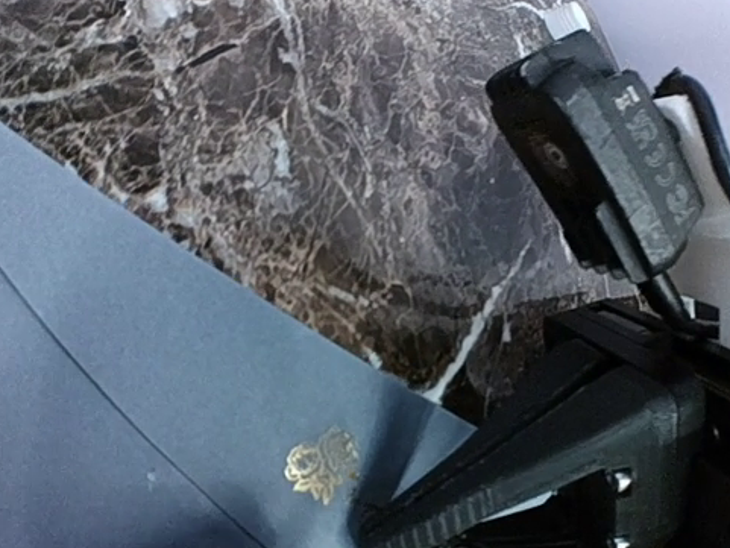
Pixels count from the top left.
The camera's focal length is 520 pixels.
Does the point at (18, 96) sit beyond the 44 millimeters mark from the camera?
yes
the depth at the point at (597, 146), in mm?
90
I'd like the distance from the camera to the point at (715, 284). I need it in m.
0.107
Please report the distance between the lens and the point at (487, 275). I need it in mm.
188
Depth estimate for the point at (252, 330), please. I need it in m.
0.115
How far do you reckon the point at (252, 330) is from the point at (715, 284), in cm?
11.1
